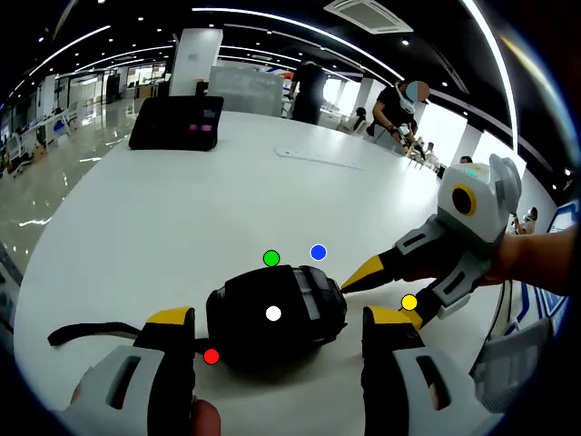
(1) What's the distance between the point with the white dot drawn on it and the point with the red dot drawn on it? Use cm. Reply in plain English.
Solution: I get 9.2 cm.
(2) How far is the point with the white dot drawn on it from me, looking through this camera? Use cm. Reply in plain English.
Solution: I'd say 7.7 cm.
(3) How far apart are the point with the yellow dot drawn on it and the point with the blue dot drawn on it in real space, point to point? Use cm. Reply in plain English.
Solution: roughly 12.9 cm
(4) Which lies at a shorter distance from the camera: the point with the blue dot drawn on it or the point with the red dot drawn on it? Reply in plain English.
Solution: Pretty sure it's the point with the red dot drawn on it.
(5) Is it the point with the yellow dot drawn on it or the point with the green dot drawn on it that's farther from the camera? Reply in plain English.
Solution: The point with the green dot drawn on it is deeper.
